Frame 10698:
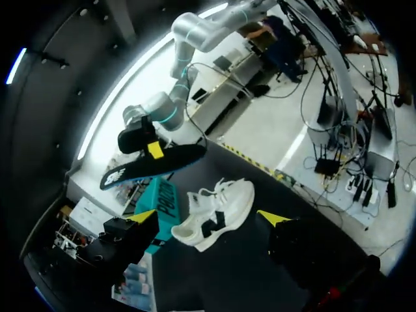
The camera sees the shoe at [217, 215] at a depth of 1.1 ft.
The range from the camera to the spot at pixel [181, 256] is 1.4 ft.
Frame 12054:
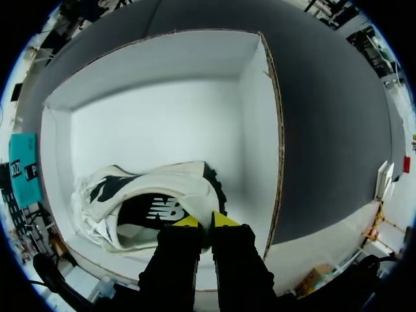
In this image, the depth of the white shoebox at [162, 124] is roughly 0.6 ft.
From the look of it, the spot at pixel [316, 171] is 0.7 ft from the camera.
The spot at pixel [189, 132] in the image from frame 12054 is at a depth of 0.6 ft.
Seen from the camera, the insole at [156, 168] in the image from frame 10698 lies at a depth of 0.8 ft.
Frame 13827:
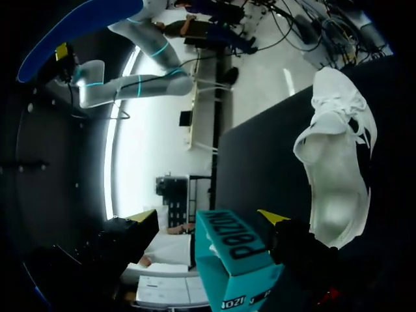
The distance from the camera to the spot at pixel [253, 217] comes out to 1.4 ft.
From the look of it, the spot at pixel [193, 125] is 8.3 ft from the camera.
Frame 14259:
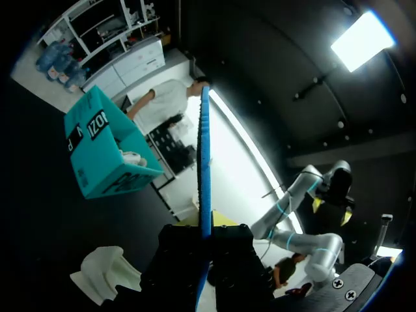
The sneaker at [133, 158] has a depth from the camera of 1.4 ft.
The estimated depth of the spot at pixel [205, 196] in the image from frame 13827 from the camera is 10.2 ft.
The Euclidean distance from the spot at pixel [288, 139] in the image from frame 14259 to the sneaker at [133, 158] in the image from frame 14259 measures 10.3 ft.
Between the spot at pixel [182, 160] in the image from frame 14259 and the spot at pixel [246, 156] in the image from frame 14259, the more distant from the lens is the spot at pixel [246, 156] in the image from frame 14259.
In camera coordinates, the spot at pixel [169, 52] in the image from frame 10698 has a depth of 8.5 ft.
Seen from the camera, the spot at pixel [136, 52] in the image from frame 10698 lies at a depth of 6.9 ft.
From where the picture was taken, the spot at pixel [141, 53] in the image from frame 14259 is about 6.4 ft away.
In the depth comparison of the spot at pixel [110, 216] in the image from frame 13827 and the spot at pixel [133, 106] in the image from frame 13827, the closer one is the spot at pixel [110, 216] in the image from frame 13827.
